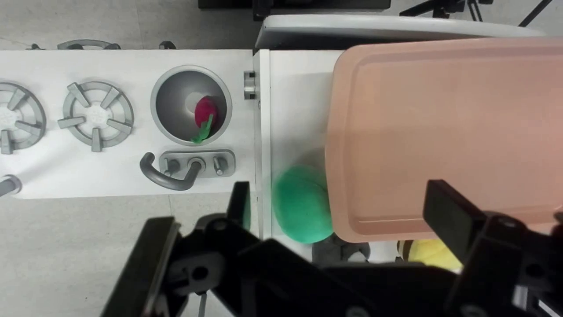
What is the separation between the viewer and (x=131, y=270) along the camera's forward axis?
0.091m

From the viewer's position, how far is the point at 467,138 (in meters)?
0.250

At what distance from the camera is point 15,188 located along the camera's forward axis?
2.224 feet

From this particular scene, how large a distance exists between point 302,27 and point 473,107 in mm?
144

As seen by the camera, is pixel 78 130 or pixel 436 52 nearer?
pixel 436 52

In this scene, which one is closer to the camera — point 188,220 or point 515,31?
point 515,31

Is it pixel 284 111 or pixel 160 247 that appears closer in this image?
pixel 160 247

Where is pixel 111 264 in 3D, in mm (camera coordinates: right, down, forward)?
(-667, 420, 1277)

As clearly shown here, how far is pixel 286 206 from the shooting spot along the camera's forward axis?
0.872 feet

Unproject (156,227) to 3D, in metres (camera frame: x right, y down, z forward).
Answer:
(-0.042, 0.024, 0.110)

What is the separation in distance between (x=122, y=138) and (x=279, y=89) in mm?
504

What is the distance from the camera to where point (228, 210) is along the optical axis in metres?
0.129

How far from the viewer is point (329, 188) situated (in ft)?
0.792

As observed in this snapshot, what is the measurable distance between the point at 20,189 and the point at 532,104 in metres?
0.875

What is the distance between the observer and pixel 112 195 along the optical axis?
0.710 metres

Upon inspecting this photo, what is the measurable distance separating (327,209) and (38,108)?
657mm

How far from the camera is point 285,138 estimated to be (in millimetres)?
300

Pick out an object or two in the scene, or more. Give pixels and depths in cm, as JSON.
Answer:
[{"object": "tray", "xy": [453, 132], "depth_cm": 24.7}, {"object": "grey plush", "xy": [330, 250], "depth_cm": 30.7}, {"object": "green round plush", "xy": [301, 204], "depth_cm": 26.0}]
